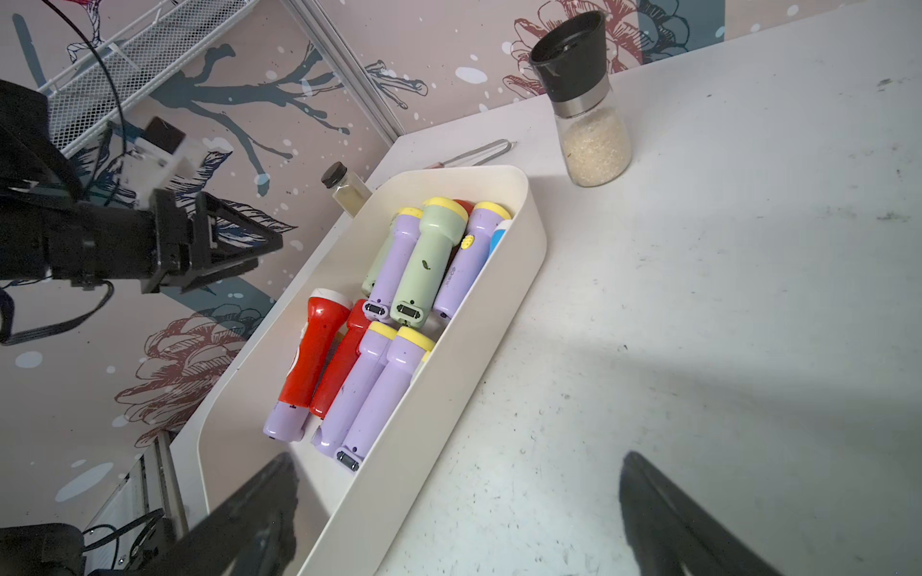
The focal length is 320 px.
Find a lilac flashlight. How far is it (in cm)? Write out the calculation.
Position in the image: (488, 214)
Endpoints: (436, 311), (497, 204)
Apparent span = sqrt((497 - 436)^2 + (311 - 204)^2) = 123 px
Physical span: about 11.8 cm
Depth = focal length * physical span / apparent span = 320 * 11.8 / 123 = 30.7 cm
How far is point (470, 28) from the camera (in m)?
0.529
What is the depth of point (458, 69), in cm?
59.5
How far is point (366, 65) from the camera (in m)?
0.692
